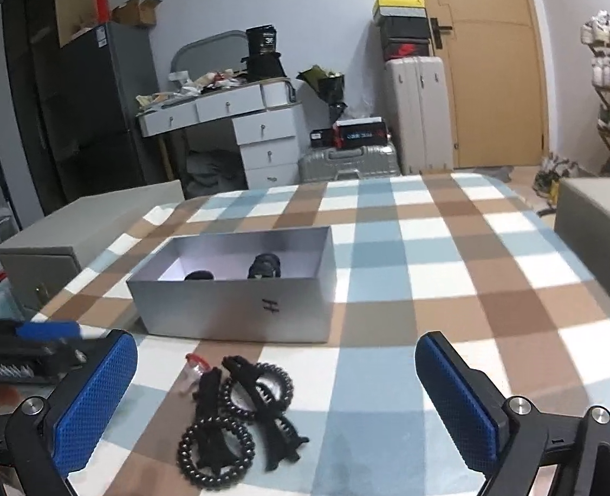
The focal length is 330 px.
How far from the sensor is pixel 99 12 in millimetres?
1630

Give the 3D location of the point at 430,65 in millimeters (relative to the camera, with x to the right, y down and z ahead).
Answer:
(640, -888, 1390)

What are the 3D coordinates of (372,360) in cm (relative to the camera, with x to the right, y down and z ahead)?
(5.2, 8.6, 24.3)

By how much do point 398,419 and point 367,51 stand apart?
2156 millimetres

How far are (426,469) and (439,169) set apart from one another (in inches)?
64.18

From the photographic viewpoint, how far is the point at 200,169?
6.610ft

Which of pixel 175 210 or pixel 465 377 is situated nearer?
pixel 465 377

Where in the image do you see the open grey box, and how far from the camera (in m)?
(237,308), 0.266 m

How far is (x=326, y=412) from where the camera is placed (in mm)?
205

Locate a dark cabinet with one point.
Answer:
(90,105)

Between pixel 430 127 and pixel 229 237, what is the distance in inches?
59.59

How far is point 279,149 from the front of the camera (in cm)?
176.9

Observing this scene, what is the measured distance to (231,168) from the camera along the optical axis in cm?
202.6

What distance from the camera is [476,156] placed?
2042mm

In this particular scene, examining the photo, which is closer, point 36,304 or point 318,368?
point 318,368

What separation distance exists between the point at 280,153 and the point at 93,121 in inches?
51.07

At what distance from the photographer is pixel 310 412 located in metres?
0.207

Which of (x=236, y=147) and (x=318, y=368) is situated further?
(x=236, y=147)

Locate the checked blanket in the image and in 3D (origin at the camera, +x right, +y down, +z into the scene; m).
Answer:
(459, 273), at (0.162, 0.027, 0.324)

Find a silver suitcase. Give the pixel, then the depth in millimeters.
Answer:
(348,165), 1501 millimeters

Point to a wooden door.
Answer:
(475,40)

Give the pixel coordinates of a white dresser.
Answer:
(247, 127)

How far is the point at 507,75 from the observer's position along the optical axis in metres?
1.726
